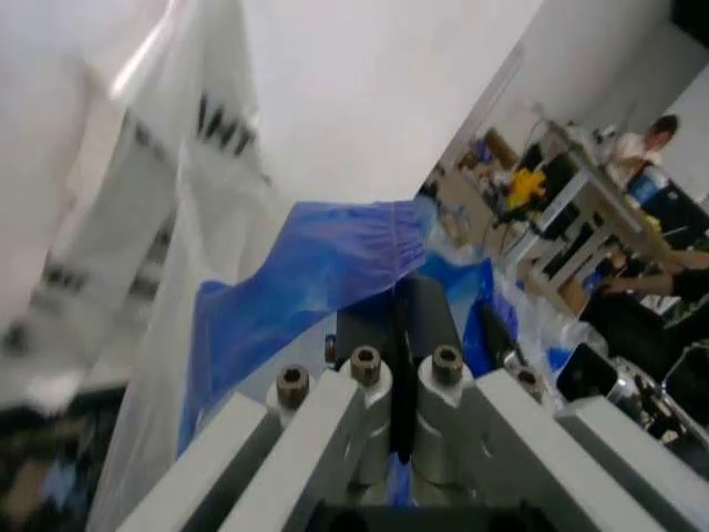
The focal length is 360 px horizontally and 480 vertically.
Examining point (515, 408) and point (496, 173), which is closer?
point (515, 408)

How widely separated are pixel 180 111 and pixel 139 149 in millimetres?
44

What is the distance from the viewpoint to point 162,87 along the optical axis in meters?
0.300

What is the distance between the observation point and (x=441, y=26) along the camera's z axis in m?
0.504

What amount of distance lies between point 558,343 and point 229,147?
1.034 meters

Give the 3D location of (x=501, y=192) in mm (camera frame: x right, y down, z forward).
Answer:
(1667, -645, 4040)

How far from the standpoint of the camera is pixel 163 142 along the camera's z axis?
32.2 cm

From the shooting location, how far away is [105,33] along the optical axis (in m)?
0.264

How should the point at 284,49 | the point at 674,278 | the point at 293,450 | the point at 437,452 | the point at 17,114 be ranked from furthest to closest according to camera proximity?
the point at 674,278 > the point at 284,49 > the point at 17,114 > the point at 437,452 > the point at 293,450

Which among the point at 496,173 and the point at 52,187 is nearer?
the point at 52,187

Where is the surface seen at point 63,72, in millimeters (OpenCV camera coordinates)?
(-213, -107, 257)

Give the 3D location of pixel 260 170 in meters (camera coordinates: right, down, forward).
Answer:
(-0.114, -0.090, 0.437)

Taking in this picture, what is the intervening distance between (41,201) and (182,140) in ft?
0.384

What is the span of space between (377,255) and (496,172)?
14.346 ft

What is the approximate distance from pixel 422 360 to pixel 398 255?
0.040 metres

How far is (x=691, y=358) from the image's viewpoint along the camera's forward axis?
143.1 cm

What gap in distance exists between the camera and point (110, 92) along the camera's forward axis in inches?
11.01

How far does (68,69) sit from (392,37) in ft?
1.148

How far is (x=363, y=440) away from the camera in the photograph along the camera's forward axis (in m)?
0.086

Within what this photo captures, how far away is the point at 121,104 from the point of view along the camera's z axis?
285 millimetres

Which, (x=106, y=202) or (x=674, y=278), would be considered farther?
(x=674, y=278)

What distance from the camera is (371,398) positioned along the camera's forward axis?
8.8cm

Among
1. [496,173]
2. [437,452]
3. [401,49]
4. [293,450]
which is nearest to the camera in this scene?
[293,450]
